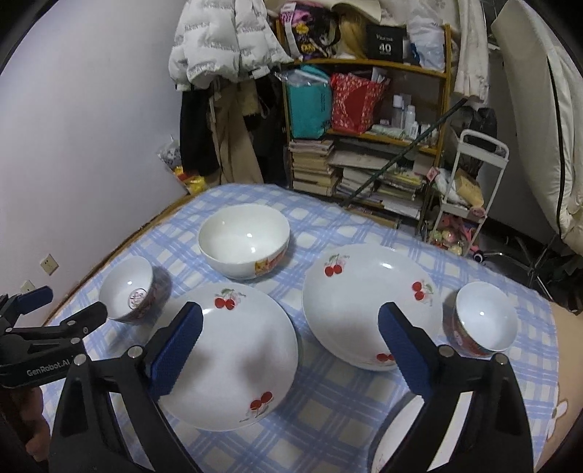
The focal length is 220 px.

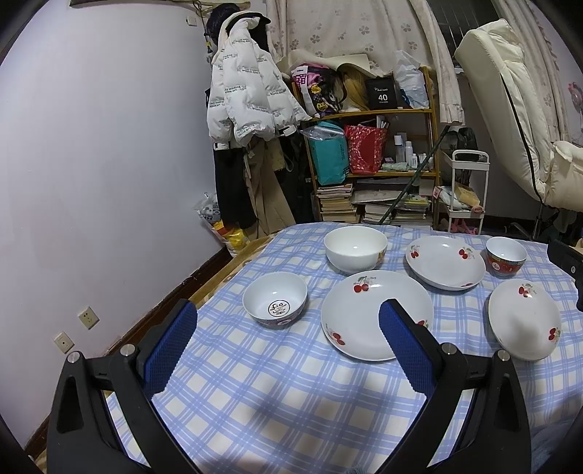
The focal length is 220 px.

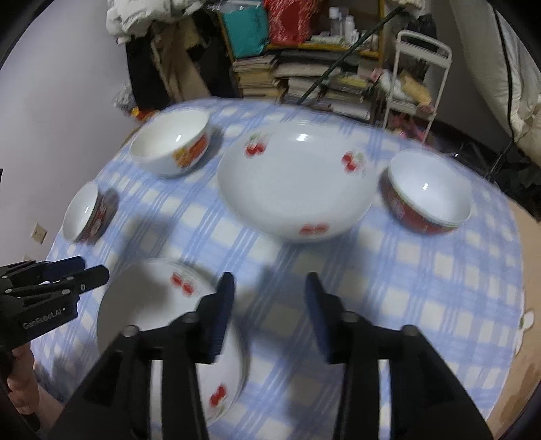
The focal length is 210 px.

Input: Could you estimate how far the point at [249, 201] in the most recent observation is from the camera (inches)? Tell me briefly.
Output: 9.7 inches from the camera.
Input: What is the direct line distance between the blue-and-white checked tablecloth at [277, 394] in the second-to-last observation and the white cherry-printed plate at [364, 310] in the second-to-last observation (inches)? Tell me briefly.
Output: 8.0 inches
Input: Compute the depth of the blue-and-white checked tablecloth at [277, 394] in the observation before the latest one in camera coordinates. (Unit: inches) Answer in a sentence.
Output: It's about 10.2 inches away.
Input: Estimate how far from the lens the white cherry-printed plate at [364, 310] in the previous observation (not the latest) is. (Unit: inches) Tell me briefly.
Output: About 14.2 inches.
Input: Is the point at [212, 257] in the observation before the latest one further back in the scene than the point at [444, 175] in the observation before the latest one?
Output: Yes.
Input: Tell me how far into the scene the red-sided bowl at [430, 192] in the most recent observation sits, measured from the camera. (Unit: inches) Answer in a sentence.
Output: Its depth is about 8.1 inches.
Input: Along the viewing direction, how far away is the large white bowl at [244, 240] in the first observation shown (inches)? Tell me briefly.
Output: Estimated at 14.4 inches.
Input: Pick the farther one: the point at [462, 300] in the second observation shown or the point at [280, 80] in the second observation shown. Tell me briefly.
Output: The point at [280, 80] in the second observation shown.
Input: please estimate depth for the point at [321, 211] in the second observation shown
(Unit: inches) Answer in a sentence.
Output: The depth is 49.9 inches.
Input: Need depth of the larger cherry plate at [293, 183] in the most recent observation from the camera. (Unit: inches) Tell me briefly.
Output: About 10.0 inches from the camera.
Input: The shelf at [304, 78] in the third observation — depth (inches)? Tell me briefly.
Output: Maybe 30.2 inches.
